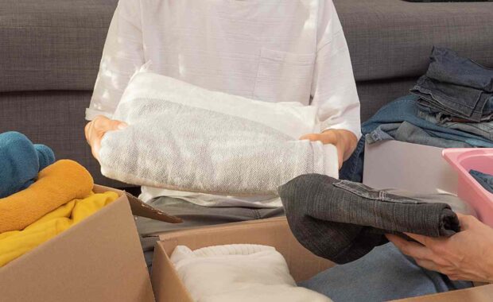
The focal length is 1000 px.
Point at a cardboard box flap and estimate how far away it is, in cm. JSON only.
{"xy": [140, 206], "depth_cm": 148.4}
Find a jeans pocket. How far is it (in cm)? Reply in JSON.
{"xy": [373, 193], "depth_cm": 134.2}
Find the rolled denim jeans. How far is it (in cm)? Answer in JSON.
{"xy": [356, 217], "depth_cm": 133.0}
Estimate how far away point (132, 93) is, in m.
1.662
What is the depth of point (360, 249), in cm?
141.2
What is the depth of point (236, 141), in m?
1.571
